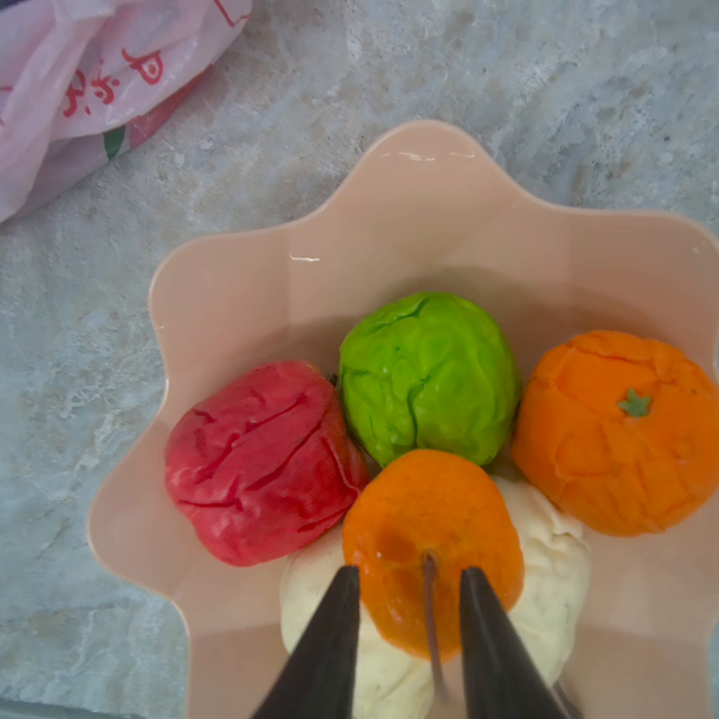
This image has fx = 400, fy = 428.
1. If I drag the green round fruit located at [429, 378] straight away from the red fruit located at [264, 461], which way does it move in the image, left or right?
right
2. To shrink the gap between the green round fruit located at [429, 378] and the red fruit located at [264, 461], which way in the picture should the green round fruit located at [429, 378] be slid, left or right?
left
